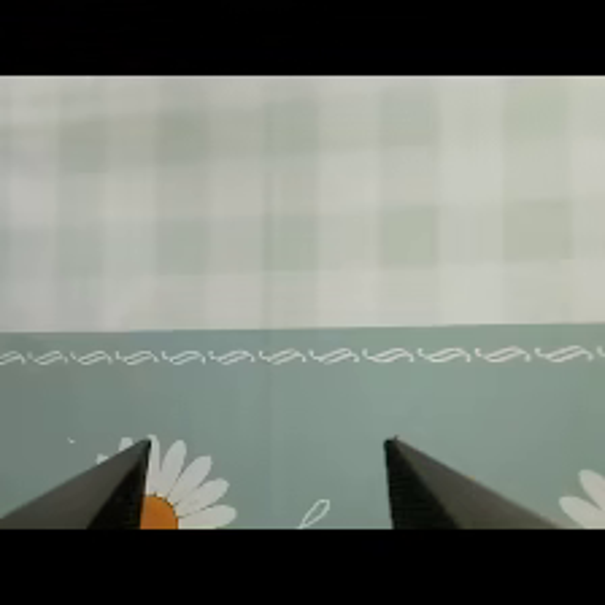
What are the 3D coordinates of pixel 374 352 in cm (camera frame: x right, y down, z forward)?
(7.4, 1.1, 41.1)

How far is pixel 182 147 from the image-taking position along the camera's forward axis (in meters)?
0.45

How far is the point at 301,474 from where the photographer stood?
1.351 ft

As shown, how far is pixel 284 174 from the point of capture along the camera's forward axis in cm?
43.5

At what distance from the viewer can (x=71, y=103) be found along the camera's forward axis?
18.79 inches

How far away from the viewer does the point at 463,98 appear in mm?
409

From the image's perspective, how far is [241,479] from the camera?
420mm

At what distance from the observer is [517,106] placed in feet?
1.31

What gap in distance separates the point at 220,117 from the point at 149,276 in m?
0.13

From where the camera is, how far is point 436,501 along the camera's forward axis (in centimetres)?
15.5

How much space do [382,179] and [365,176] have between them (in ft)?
0.04

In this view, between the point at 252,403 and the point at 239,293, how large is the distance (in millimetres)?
78

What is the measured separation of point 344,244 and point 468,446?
0.15 meters

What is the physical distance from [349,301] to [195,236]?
121mm

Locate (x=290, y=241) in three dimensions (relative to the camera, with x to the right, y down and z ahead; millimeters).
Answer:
(19, -66, 431)

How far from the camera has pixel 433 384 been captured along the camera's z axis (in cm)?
39.9

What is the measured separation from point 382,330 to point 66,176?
26.6cm

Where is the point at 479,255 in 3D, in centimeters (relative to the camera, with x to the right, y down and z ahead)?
(14.0, -5.2, 40.1)
